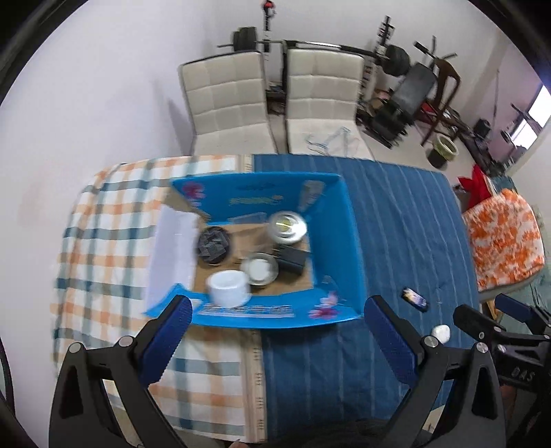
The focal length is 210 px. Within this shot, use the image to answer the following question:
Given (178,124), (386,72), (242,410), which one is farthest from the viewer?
(386,72)

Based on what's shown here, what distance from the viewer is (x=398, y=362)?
6.7cm

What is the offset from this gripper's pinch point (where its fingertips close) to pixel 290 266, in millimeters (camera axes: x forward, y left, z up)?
(235, -24, -21)

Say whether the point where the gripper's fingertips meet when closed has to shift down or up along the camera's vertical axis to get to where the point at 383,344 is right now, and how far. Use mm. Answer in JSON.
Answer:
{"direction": "down", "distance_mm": 18}

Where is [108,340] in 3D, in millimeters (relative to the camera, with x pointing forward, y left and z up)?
(332, 394, -248)

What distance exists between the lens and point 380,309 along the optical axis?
91 mm

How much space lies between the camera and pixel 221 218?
43.8 cm

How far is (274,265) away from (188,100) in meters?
0.94

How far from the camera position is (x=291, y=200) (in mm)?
408

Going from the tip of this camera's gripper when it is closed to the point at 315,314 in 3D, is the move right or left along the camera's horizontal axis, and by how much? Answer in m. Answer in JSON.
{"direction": "right", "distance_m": 0.058}

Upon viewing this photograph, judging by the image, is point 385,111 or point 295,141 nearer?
point 295,141

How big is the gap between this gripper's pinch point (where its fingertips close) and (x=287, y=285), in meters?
0.27

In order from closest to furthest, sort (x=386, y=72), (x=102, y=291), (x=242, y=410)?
(x=242, y=410) → (x=102, y=291) → (x=386, y=72)

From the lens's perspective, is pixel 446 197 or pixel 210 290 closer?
pixel 210 290

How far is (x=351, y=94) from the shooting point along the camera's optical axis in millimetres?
898

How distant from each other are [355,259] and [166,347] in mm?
287

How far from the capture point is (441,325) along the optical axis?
341 mm

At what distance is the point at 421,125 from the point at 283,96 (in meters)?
1.62

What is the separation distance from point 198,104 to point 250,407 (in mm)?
1178

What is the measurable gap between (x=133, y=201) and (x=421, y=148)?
2.27 metres

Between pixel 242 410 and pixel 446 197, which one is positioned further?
pixel 446 197

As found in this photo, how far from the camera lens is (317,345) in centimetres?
35.2

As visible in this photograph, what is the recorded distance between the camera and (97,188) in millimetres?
458

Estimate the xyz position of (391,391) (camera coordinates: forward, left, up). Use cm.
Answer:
(30.1, -24.0, -32.8)

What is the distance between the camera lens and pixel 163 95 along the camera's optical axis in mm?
812

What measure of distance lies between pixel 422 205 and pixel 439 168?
1622 millimetres

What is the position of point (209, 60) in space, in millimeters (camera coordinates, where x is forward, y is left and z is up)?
(681, 303, 793)
